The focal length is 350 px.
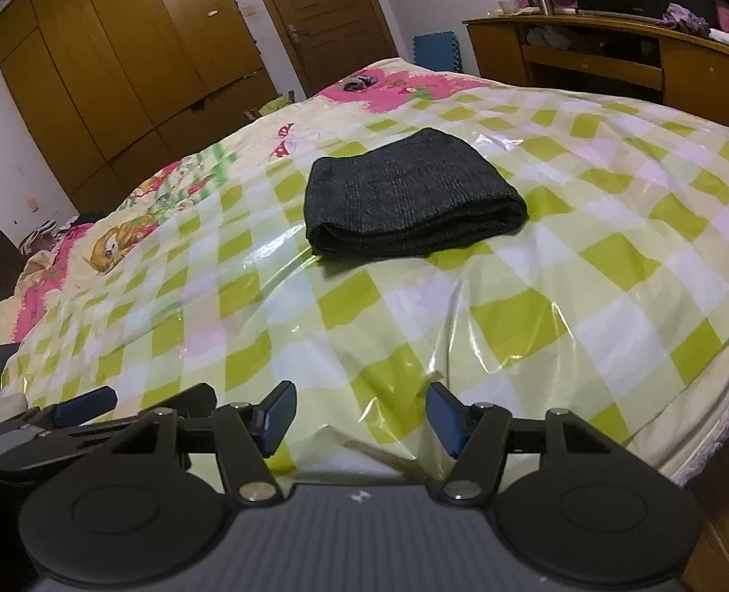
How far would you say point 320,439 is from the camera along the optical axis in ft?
0.703

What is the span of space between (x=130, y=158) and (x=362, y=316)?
2446 mm

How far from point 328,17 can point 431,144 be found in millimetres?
2766

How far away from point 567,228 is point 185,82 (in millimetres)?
2385

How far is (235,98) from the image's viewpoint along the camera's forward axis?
76.11 inches

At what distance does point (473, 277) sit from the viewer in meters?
0.265

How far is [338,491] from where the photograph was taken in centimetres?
5.6

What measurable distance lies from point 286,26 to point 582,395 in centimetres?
306.7

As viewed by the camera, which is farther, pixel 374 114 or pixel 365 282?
pixel 374 114

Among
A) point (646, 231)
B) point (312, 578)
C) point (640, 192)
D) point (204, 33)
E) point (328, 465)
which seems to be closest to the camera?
point (312, 578)

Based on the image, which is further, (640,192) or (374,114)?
(374,114)

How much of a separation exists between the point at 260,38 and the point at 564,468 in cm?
307.7

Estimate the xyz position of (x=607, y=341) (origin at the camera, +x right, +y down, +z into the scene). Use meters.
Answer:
(0.159, 0.028, 0.186)

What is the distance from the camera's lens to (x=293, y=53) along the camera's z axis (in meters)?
2.288

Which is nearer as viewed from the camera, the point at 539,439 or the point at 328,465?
the point at 539,439

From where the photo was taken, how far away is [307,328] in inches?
11.94

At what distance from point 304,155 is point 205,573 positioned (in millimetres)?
679

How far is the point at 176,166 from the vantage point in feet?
3.503

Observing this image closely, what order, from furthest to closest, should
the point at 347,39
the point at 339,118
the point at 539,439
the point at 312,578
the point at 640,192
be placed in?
the point at 347,39
the point at 339,118
the point at 640,192
the point at 539,439
the point at 312,578

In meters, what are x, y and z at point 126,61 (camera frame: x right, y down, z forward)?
(-1.523, -1.543, 1.468)

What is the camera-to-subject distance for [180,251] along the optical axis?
21.04 inches

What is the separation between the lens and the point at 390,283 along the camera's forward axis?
294 mm

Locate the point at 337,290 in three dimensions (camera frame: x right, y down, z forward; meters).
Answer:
(-0.025, -0.005, 0.323)
